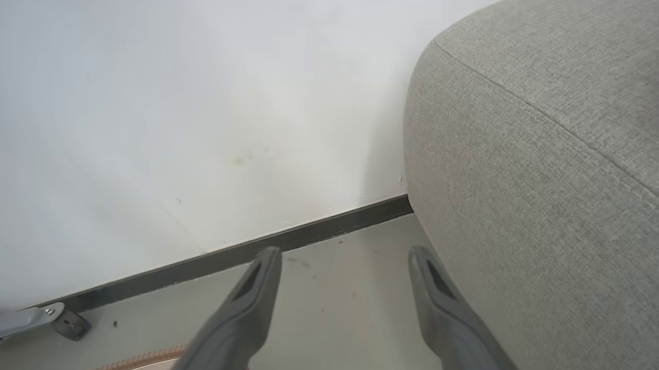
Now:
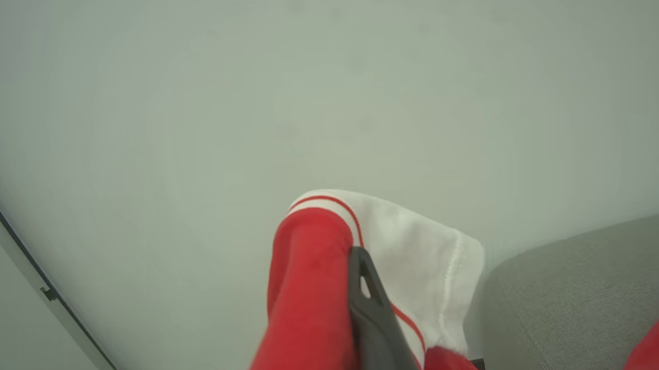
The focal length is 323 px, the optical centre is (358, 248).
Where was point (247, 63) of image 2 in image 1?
out of view
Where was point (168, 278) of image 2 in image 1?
out of view
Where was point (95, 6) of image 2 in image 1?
out of view
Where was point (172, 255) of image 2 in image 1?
out of view
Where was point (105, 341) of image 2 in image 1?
out of view
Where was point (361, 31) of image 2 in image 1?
out of view
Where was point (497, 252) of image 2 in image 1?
[432, 24]
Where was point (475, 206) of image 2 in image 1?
out of view
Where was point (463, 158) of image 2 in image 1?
out of view
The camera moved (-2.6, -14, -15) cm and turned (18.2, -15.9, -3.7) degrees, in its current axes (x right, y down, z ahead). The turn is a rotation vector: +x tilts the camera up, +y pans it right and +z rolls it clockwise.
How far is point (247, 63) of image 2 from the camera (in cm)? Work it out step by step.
In image 1: out of view, so can't triangulate
Estimated depth ≈ 46.5 cm
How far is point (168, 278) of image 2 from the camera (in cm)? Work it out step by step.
In image 1: out of view, so can't triangulate
Estimated depth ≈ 66.5 cm
